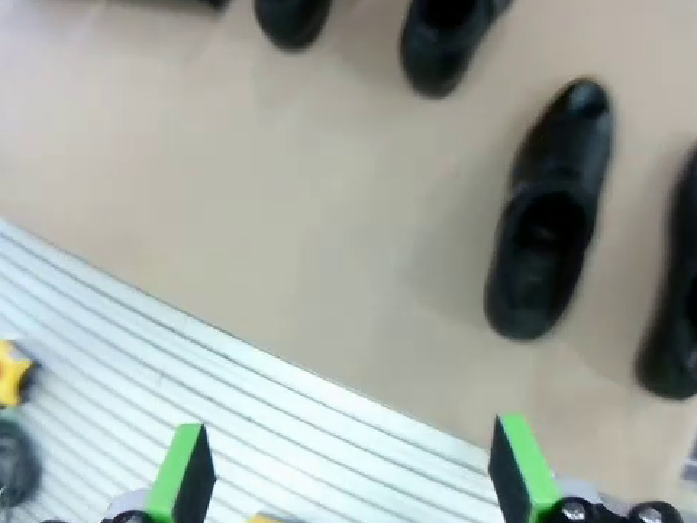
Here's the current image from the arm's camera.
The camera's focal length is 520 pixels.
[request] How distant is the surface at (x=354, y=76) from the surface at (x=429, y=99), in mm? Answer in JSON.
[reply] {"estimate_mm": 86}
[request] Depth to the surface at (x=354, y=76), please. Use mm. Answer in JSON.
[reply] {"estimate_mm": 547}
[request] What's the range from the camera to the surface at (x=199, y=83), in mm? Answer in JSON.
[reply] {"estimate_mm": 583}
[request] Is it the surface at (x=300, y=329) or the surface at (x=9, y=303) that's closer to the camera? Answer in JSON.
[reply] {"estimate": "surface at (x=300, y=329)"}
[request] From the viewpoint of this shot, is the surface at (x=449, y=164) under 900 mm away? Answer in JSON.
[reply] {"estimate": true}
